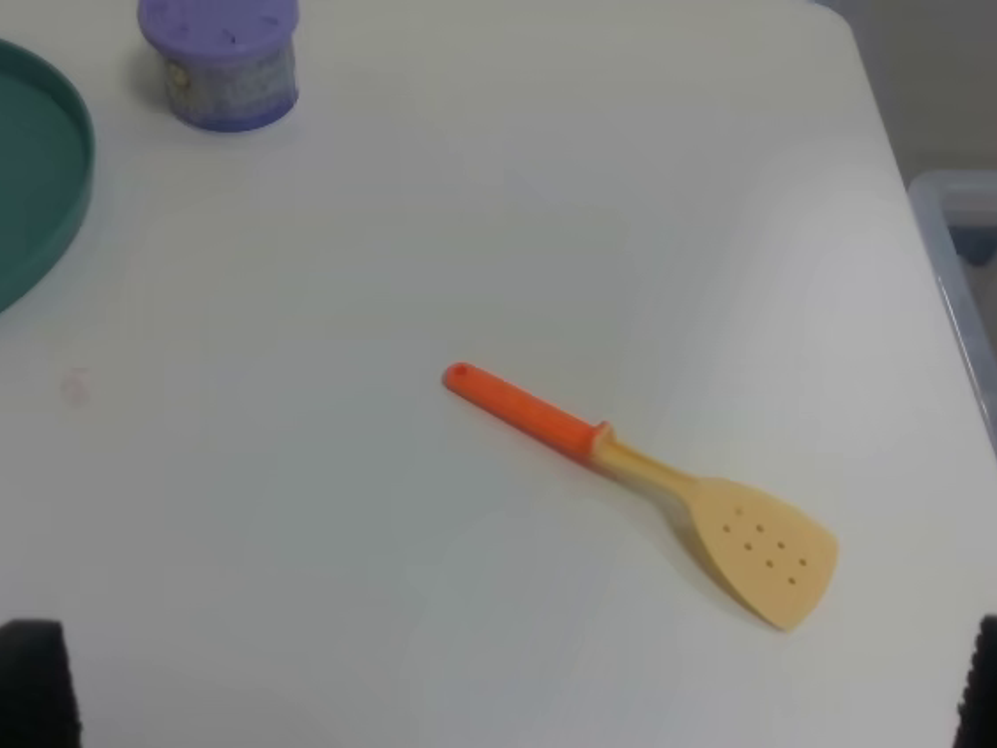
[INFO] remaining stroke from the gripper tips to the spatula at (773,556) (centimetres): 25.8
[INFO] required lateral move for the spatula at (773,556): right
